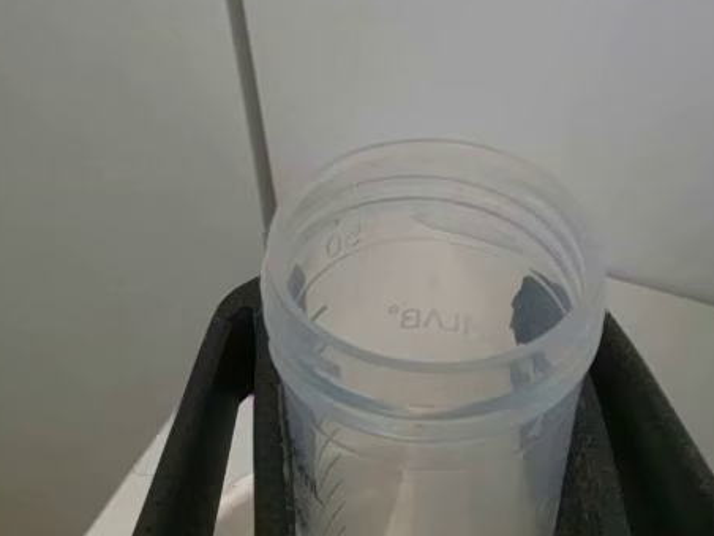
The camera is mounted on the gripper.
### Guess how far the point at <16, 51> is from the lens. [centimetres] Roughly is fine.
Estimated at 38 cm.

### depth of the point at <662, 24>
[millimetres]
Estimated at 254 mm.

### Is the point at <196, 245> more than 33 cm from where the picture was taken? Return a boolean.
True

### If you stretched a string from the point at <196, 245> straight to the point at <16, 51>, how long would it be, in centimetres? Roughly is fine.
Around 10 cm, point to point.

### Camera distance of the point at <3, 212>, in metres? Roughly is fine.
It's about 0.47 m away.

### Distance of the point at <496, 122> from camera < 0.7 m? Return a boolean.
True

